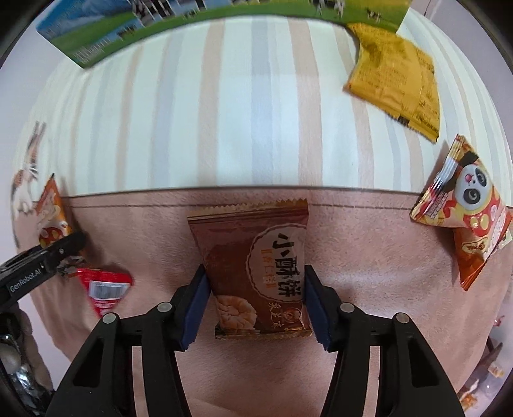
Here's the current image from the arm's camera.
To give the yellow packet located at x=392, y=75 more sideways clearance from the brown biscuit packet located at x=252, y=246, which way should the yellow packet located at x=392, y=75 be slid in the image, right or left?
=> right
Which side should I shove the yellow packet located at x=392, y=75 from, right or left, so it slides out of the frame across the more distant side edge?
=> right
